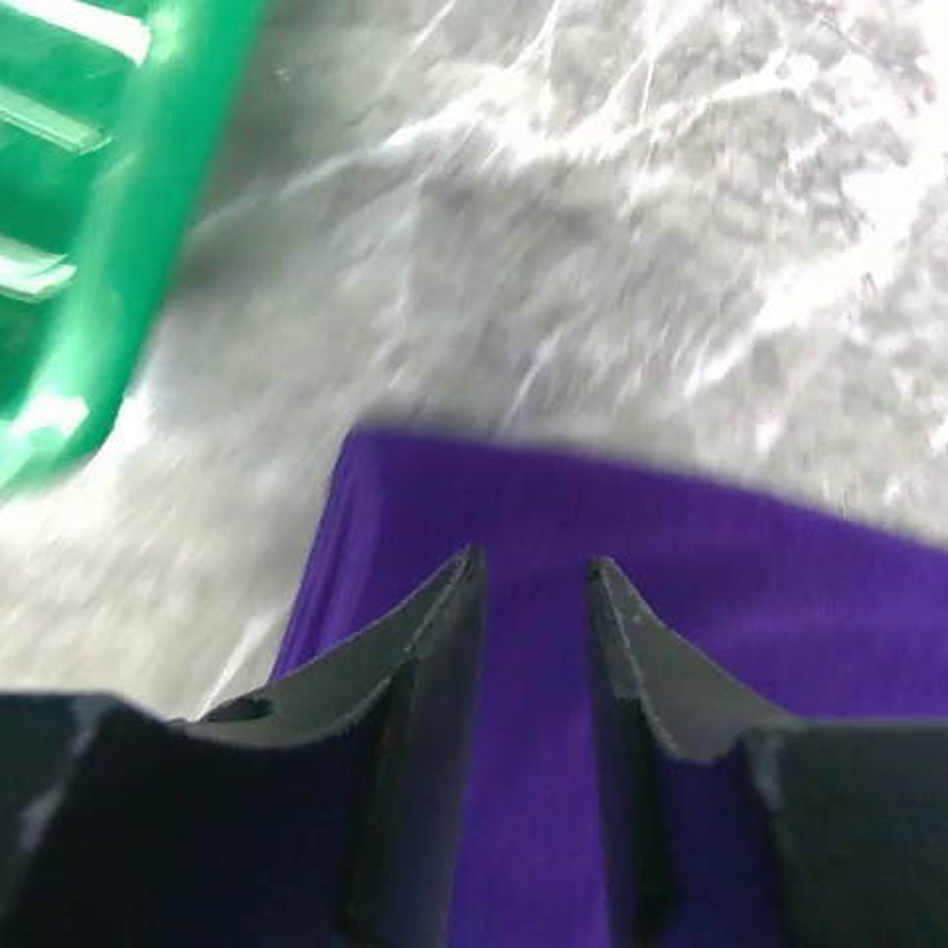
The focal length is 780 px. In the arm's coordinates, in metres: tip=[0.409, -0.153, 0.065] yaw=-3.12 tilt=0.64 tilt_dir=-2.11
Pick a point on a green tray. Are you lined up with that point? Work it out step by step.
Green tray: pixel (81, 109)
Spot straight below the gripper: (474, 491)
Offset right in the picture: about -0.069 m
Offset up in the picture: about 0.083 m
Picture right, in the arm's axes = (cos(yaw), sin(yaw)) = (cos(-3.12), sin(-3.12)) = (-1.000, -0.022)
Picture up, in the arm's axes = (-sin(yaw), cos(yaw)) = (0.022, -1.000)
Move = offset right * picture right + offset up * picture up = -0.069 * (-1.000, -0.022) + 0.083 * (0.022, -1.000) = (0.071, -0.081) m
Target = tip + move = (0.409, -0.153) + (0.071, -0.081) = (0.480, -0.234) m
Length of the move = sqrt(0.071^2 + (-0.081)^2) = 0.108 m
Lined up (within 0.02 m)? 0.108 >= 0.02, so no
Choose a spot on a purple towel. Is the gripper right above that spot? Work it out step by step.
Purple towel: pixel (836, 617)
Spot straight below the gripper: (474, 491)
Offset right in the picture: about 0.118 m
Offset up in the picture: about -0.059 m
Picture right, in the arm's axes = (cos(yaw), sin(yaw)) = (cos(-3.12), sin(-3.12)) = (-1.000, -0.022)
Picture up, in the arm's axes = (-sin(yaw), cos(yaw)) = (0.022, -1.000)
Move = offset right * picture right + offset up * picture up = 0.118 * (-1.000, -0.022) + (-0.059) * (0.022, -1.000) = (-0.119, 0.056) m
Target = tip + move = (0.409, -0.153) + (-0.119, 0.056) = (0.290, -0.097) m
Length of the move = sqrt((-0.119)^2 + 0.056^2) = 0.132 m
Lined up (within 0.02 m)? 0.132 >= 0.02, so no
